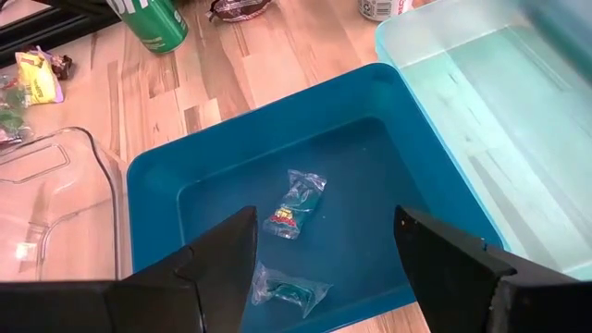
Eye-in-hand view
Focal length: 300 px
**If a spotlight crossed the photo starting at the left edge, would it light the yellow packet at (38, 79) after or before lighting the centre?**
before

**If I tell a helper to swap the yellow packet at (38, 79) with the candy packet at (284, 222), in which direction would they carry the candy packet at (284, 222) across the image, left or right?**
left

